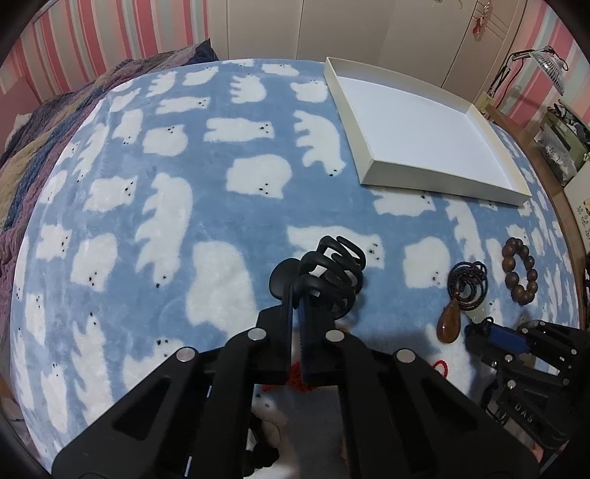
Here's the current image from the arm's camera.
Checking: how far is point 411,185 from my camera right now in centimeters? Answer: Approximately 20.5 cm.
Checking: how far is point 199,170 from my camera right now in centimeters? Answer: Approximately 19.1 cm.
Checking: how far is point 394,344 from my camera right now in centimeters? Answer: Approximately 14.4 cm.
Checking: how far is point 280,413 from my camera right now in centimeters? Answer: Approximately 11.6 cm.
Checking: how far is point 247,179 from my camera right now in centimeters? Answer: Approximately 19.2 cm.
